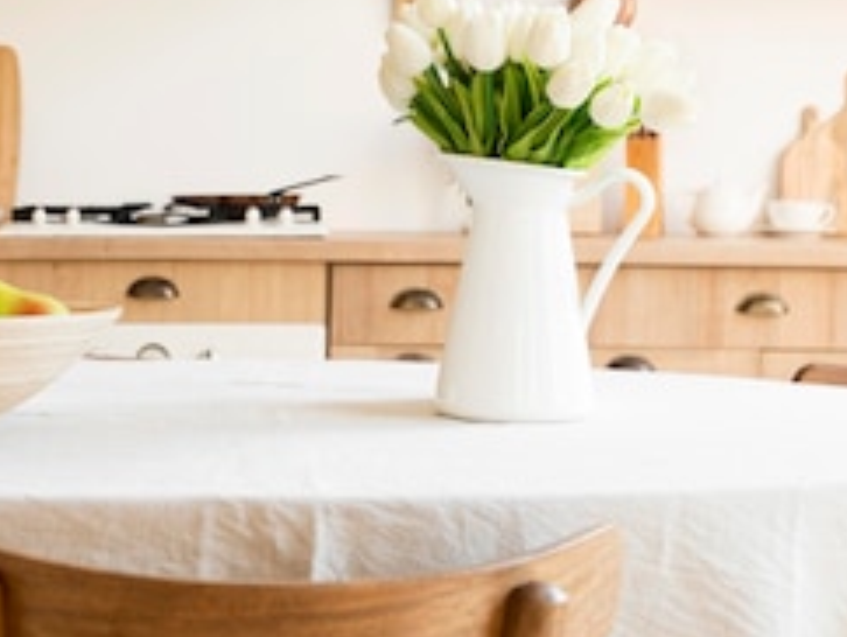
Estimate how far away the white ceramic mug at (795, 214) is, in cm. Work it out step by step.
Edge pixels: (764, 216), (834, 216)
Actual span ~ 13.4 cm
Span in the image = 834 - 764 = 70 px
Focal length ~ 1920 px
Depth = focal length * actual span / span in the image = 1920 * 13.4 / 70 = 367.5 cm
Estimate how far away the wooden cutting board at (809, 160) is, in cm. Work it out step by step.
Edge pixels: (812, 105), (802, 201)
Actual span ~ 19.3 cm
Span in the image = sqrt((812 - 802)**2 + (201 - 105)**2) = 97 px
Depth = focal length * actual span / span in the image = 1920 * 19.3 / 97 = 382.0 cm
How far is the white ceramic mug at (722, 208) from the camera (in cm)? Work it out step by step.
Edge pixels: (691, 209), (761, 209)
Actual span ~ 13.5 cm
Span in the image = 761 - 691 = 70 px
Depth = focal length * actual span / span in the image = 1920 * 13.5 / 70 = 370.3 cm
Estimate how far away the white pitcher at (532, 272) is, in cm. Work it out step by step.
Edge pixels: (546, 166), (546, 423)
Actual span ~ 23.0 cm
Span in the image = 423 - 166 = 257 px
Depth = focal length * actual span / span in the image = 1920 * 23.0 / 257 = 171.8 cm
